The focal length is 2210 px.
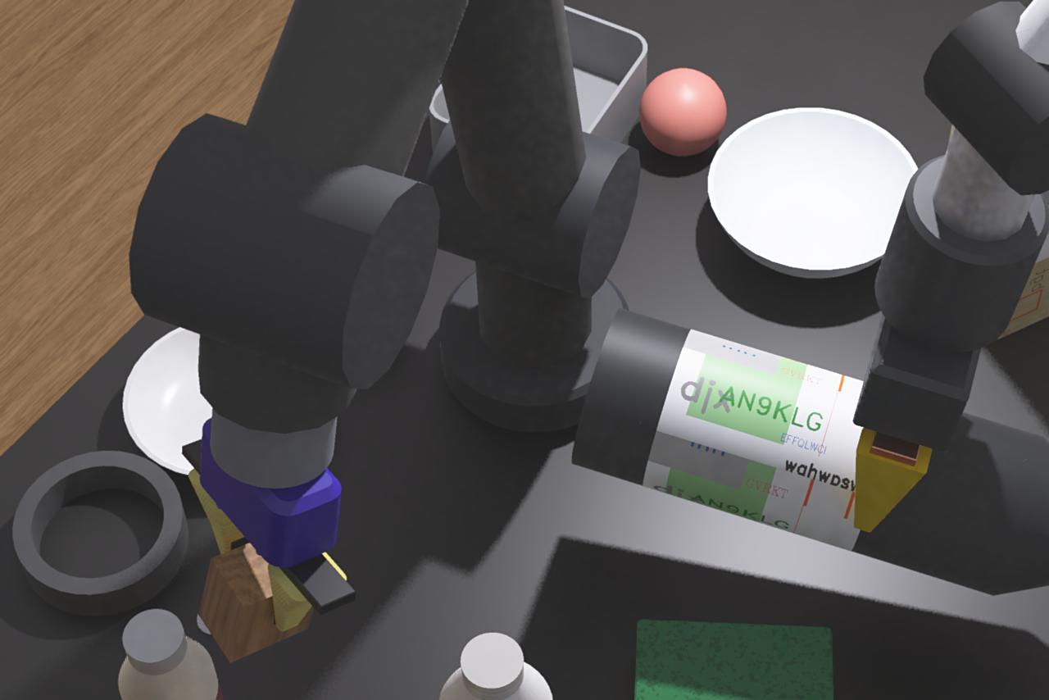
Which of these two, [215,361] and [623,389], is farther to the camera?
[623,389]

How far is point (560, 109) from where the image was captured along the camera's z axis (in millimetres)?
1116

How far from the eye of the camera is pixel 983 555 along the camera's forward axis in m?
1.127

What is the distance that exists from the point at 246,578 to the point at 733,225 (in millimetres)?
495

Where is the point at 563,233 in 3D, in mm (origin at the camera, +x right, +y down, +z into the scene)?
(21, -63, 1185)

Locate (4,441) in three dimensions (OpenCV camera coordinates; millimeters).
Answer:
(-564, 99, 2394)

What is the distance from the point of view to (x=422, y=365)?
4.440 ft

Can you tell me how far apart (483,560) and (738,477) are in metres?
0.193

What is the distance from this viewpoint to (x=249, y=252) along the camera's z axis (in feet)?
2.822

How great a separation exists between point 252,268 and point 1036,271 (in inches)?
24.04

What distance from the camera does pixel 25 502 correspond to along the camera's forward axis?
1.272 meters

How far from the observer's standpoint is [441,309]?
137.9 cm

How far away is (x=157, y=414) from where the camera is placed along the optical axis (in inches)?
52.21

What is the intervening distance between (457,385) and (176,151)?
462mm

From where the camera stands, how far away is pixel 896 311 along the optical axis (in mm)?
1025

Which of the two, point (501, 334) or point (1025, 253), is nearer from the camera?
point (1025, 253)

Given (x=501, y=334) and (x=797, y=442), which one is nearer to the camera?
(x=797, y=442)
